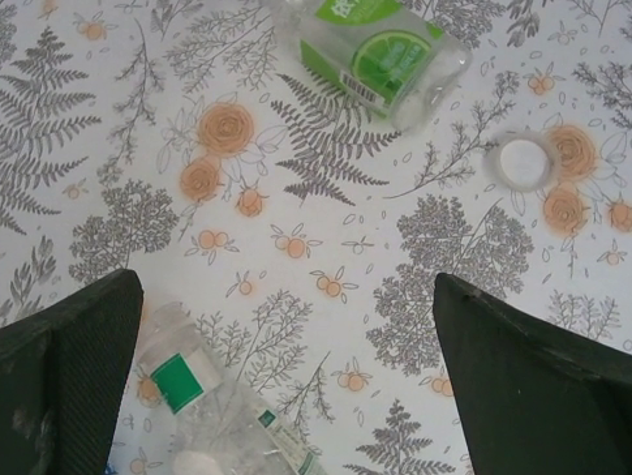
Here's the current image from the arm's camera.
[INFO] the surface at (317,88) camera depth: 36.5 centimetres.
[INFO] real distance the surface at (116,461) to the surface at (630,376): 32.6 centimetres.
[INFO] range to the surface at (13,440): 7.9 centimetres.
